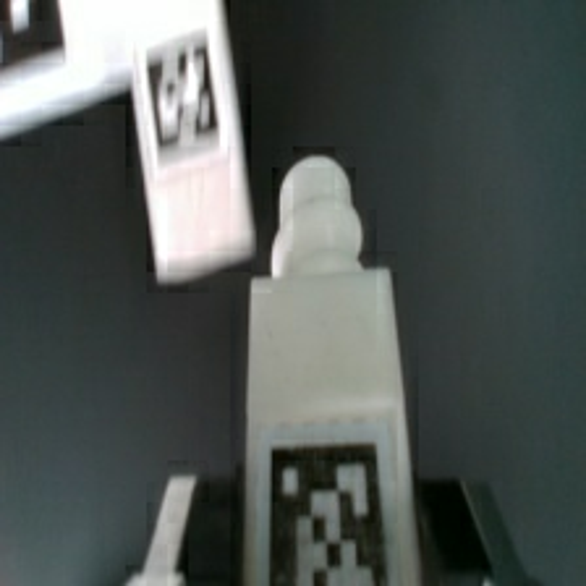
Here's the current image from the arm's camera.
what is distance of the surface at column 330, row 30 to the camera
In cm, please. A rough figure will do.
17 cm
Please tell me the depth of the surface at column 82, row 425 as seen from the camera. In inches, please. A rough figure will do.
6 in
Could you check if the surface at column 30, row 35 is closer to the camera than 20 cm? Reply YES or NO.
YES
